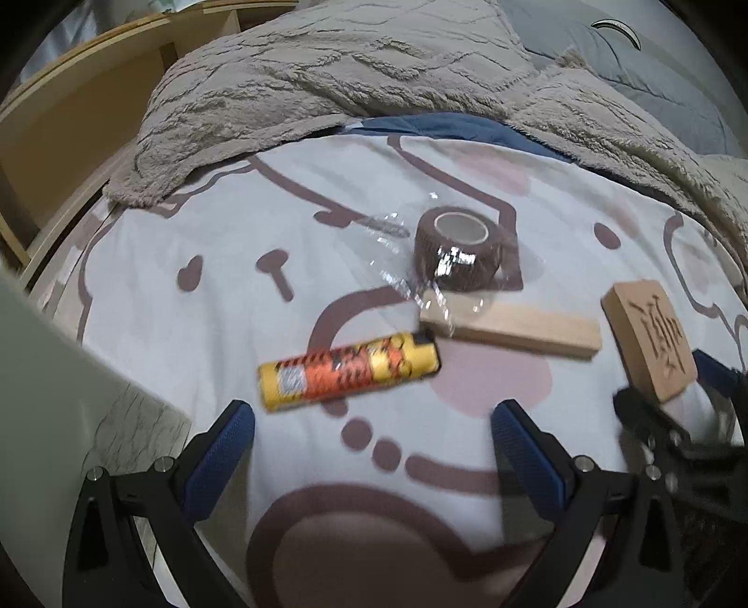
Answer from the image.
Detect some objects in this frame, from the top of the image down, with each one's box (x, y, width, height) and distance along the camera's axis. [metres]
- brown tape roll: [414, 206, 88, 86]; 0.130 m
- wooden block: [420, 291, 182, 68]; 0.120 m
- yellow orange lighter: [258, 330, 183, 82]; 0.117 m

